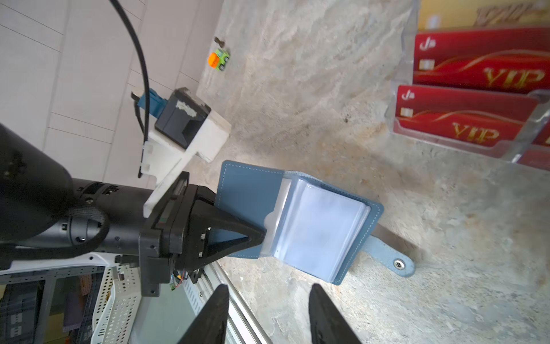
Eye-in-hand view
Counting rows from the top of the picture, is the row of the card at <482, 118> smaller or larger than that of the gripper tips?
The row number is smaller for the card at <482, 118>.
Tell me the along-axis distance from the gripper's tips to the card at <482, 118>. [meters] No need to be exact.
Looking down the gripper's axis, the fingertips are behind the card at <482, 118> by 0.10 meters.
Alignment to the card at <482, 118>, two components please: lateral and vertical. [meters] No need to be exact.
In the plane perpendicular to the gripper's axis, the tool must move to align with the card at <482, 118> by 0.17 meters to the right and 0.06 meters up.
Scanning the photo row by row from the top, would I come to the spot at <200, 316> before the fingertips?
No.
